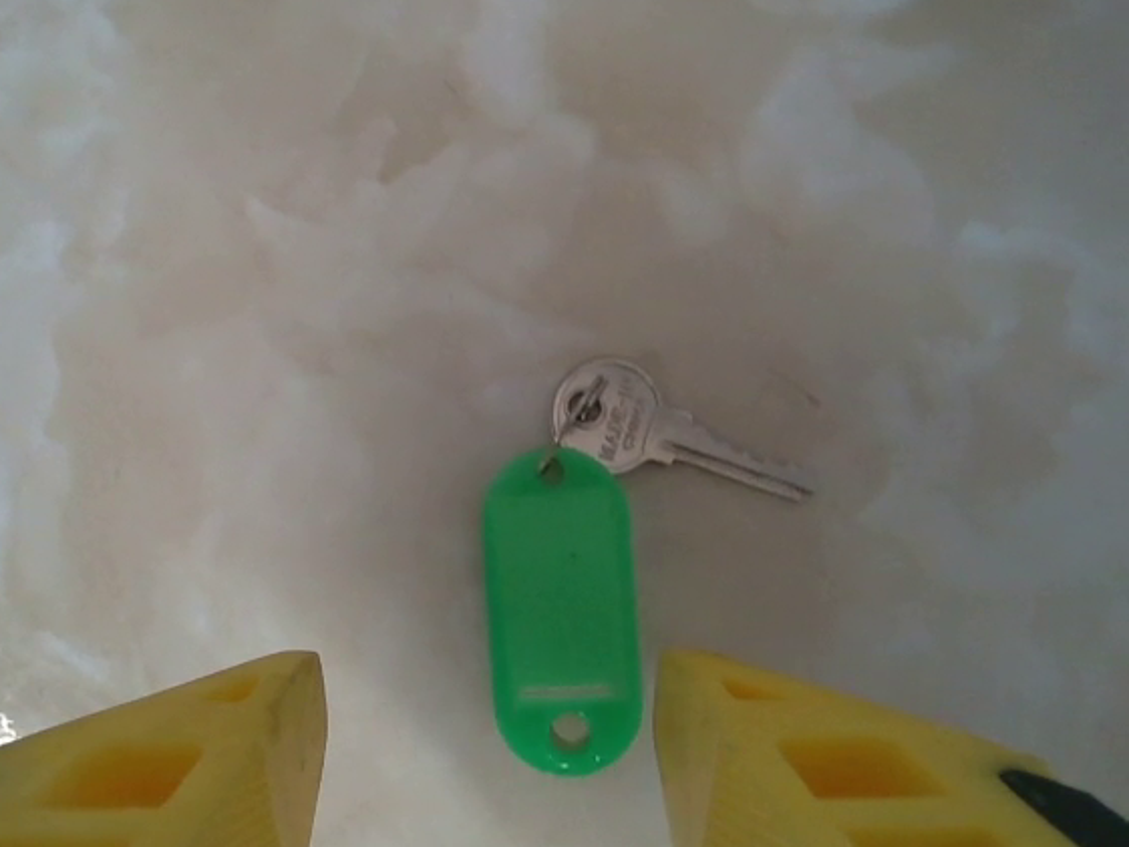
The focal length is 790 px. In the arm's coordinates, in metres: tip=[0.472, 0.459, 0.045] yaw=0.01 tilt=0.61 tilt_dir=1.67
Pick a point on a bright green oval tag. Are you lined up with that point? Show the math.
Bright green oval tag: pixel (560, 602)
Going straight down, the gripper lands at: (500, 650)
Gap right in the image ≈ 0.009 m
Gap up in the image ≈ 0.007 m
Image right, in the arm's axes = (cos(yaw), sin(yaw)) = (cos(0.01), sin(0.01)) = (1.000, 0.010)
Image up, in the arm's axes = (-sin(yaw), cos(yaw)) = (-0.010, 1.000)
Move = gap right × image right + gap up × image up = 0.009 × (1.000, 0.010) + 0.007 × (-0.010, 1.000) = (0.009, 0.007) m
New position = tip + move = (0.472, 0.459) + (0.009, 0.007) = (0.481, 0.466) m
Distance to move = √(0.009² + 0.007²) = 0.011 m
Lined up (within 0.02 m)? 0.011 < 0.02, so yes
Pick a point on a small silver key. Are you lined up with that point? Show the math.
Small silver key: pixel (677, 437)
Going straight down, the gripper lands at: (500, 650)
Gap right in the image ≈ 0.028 m
Gap up in the image ≈ 0.032 m
Image right, in the arm's axes = (cos(yaw), sin(yaw)) = (cos(0.01), sin(0.01)) = (1.000, 0.010)
Image up, in the arm's axes = (-sin(yaw), cos(yaw)) = (-0.010, 1.000)
Move = gap right × image right + gap up × image up = 0.028 × (1.000, 0.010) + 0.032 × (-0.010, 1.000) = (0.028, 0.032) m
New position = tip + move = (0.472, 0.459) + (0.028, 0.032) = (0.500, 0.491) m
Distance to move = √(0.028² + 0.032²) = 0.043 m
Lined up (within 0.02 m)? 0.043 ≥ 0.02, so no
